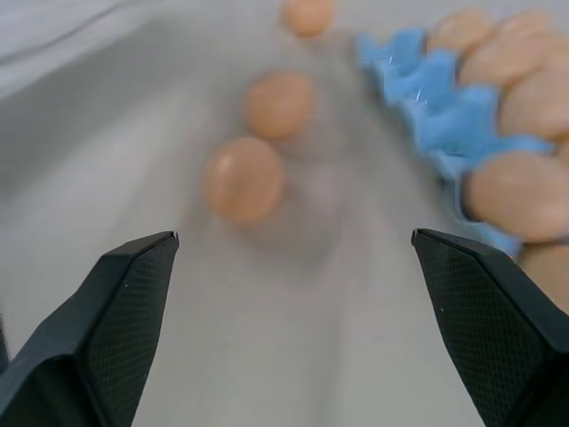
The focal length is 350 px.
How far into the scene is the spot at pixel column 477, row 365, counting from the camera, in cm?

7 centimetres

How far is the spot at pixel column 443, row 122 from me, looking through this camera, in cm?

21 centimetres

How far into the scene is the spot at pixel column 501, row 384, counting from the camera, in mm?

64 millimetres

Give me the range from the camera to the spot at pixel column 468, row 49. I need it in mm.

232 millimetres

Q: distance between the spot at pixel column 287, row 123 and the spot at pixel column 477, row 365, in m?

0.16 metres

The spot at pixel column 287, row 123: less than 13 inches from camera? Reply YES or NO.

YES

